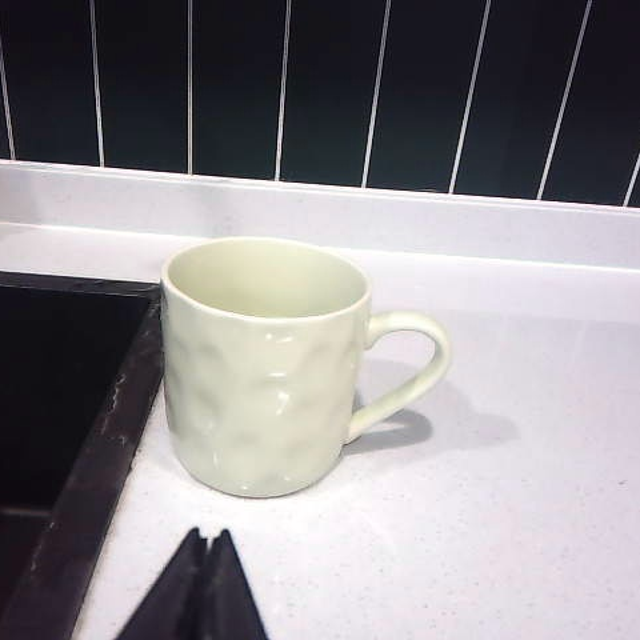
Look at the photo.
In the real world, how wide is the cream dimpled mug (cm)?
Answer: 12.4
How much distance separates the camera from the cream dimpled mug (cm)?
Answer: 23.7
